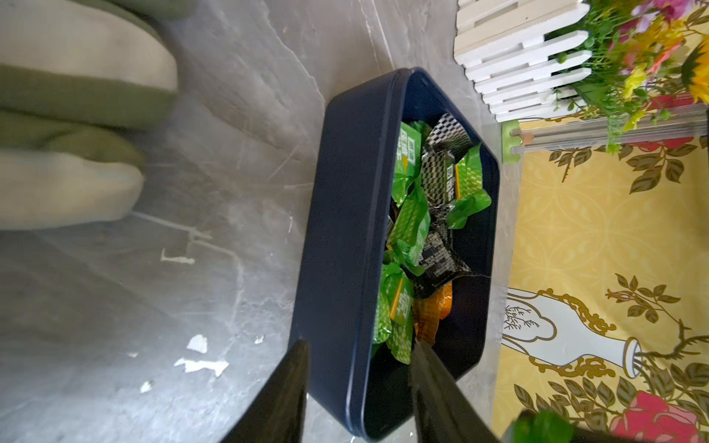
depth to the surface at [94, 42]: 7.9 centimetres
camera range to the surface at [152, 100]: 9.0 centimetres
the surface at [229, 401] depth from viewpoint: 12.7 centimetres
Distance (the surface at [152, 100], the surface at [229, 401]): 13.4 centimetres
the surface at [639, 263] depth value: 47.9 centimetres
